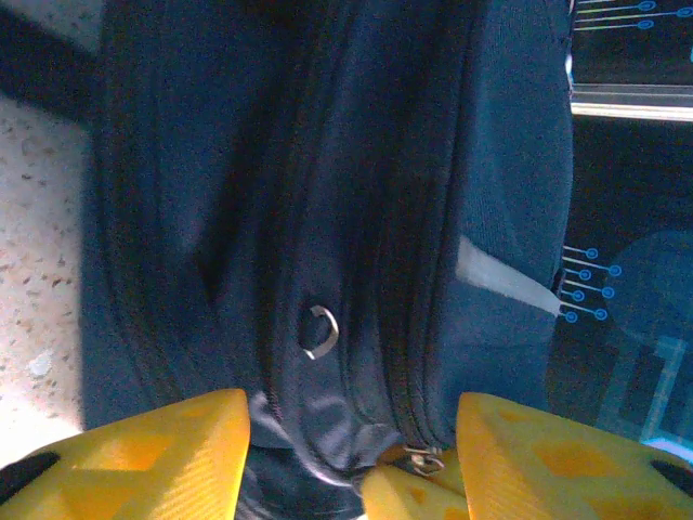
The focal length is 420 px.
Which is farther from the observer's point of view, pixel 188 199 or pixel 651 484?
pixel 188 199

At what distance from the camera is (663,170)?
66.5 cm

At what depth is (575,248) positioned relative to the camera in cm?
71.9

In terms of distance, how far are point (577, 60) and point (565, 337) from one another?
447mm

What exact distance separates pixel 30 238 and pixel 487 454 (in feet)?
0.501

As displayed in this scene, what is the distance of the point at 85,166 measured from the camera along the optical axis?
14.6 cm

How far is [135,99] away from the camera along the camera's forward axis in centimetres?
13.7

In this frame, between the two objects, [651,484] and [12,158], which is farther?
[12,158]

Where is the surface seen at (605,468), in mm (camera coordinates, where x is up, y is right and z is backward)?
(-32, 39, -63)

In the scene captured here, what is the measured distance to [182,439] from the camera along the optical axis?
0.069m

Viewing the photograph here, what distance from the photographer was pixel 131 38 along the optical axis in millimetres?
136

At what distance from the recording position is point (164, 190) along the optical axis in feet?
0.462

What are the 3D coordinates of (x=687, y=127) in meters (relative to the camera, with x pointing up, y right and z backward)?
(0.207, 0.535, -0.655)

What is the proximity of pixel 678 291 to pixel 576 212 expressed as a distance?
0.628 feet

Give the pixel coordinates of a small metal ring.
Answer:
(319, 333)

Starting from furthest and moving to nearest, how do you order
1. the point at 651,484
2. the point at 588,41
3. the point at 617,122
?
the point at 617,122 > the point at 588,41 > the point at 651,484

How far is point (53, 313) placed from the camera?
6.00 inches

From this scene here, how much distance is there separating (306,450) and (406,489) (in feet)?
0.106
